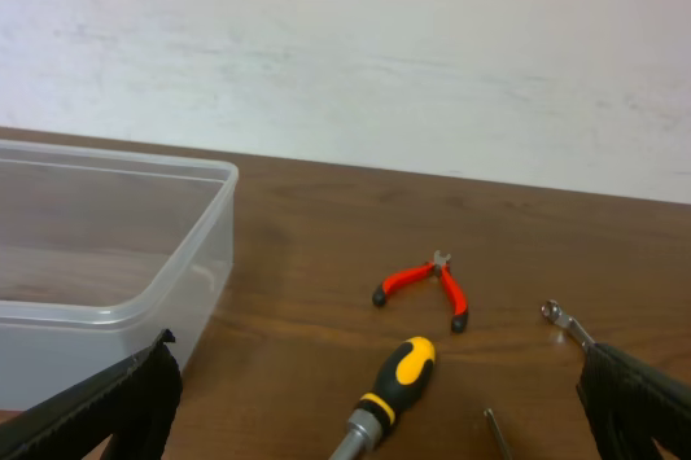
Q: Does a tool sliding straight from the silver wrench at column 567, row 323 to the yellow-and-black screwdriver at column 383, row 402 move toward the image's left edge?
A: yes
Q: From the camera's view, a person staring at the yellow-and-black screwdriver at column 383, row 402 hears 'look at the silver wrench at column 567, row 323'. Which way do they turn, right or left?
A: right
Q: Scrolling through this picture from its lower end, which of the silver wrench at column 567, row 323 or the yellow-and-black screwdriver at column 383, row 402 do you come across first?
A: the yellow-and-black screwdriver
